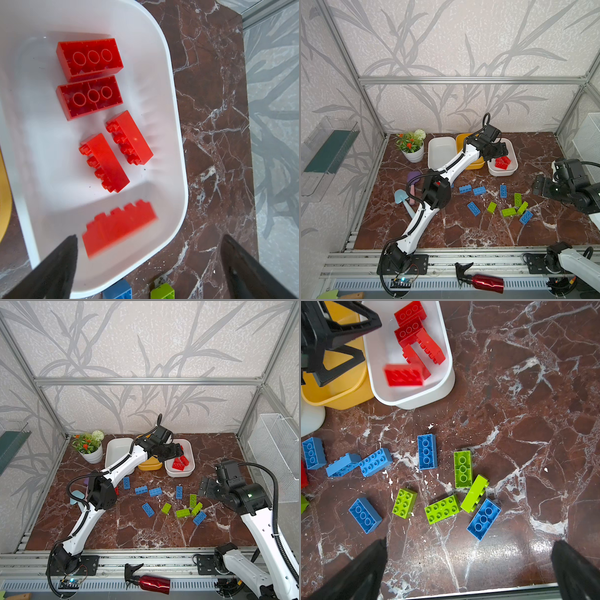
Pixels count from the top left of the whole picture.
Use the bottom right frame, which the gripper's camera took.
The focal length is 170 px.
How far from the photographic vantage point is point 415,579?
342mm

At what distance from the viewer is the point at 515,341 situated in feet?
1.088

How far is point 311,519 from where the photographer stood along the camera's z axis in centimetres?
43.4

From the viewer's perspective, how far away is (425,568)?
33.9 cm

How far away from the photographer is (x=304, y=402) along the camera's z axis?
1.291 feet

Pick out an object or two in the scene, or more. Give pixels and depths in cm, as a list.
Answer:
- table [570, 404]: 29.0 cm

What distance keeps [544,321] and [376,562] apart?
434 mm

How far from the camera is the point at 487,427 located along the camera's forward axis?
1.087ft

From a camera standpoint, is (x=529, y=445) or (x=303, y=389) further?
(x=303, y=389)

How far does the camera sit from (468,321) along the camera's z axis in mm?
366

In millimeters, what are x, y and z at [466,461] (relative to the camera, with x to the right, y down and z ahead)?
(32, 20, 322)

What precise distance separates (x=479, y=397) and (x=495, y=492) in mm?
182

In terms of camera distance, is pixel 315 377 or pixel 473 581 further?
pixel 473 581

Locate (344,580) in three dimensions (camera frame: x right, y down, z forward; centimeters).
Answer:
(-4.0, 4.7, 6.9)

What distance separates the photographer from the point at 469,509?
29.5 centimetres

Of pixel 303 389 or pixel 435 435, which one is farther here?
pixel 303 389

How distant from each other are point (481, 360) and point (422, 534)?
0.356 meters

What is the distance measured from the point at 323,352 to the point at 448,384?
18.3 cm
